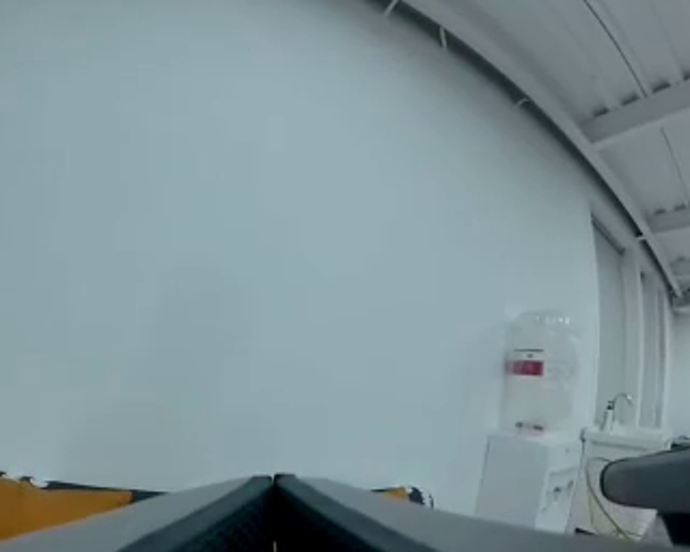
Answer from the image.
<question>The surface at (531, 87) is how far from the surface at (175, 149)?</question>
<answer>1.87 m</answer>
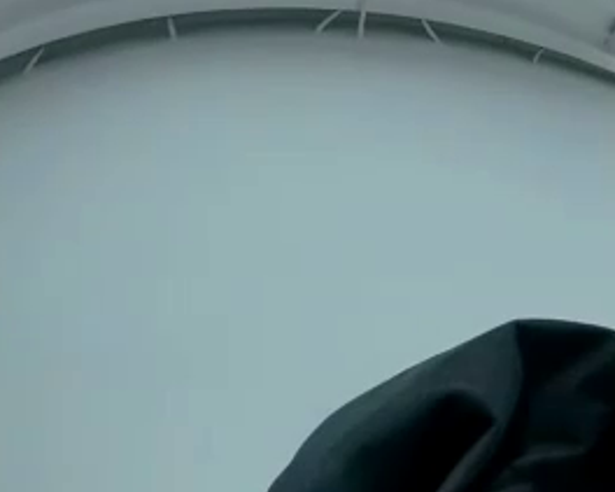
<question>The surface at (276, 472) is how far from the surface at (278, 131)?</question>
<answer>0.81 m</answer>
